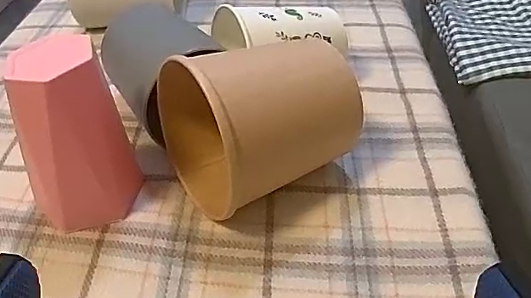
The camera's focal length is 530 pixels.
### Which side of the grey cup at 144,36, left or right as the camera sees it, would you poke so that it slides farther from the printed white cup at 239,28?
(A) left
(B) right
(B)

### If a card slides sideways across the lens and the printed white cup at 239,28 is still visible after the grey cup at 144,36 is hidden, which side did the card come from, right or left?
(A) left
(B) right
(A)

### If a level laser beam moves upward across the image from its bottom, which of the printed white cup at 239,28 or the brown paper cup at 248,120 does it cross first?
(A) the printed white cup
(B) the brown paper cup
(B)

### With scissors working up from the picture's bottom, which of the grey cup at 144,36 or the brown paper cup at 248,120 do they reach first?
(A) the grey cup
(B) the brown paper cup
(B)

